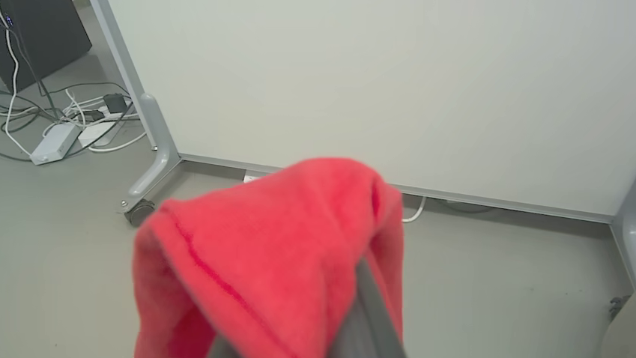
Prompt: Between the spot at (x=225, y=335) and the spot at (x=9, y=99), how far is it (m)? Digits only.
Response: 1.908

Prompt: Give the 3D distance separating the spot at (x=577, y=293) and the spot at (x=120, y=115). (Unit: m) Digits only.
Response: 1.328

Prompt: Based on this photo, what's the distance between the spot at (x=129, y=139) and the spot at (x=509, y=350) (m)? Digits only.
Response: 1.115

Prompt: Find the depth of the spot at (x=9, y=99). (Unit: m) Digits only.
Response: 1.443

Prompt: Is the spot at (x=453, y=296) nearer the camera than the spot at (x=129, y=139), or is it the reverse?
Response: spot at (x=453, y=296)

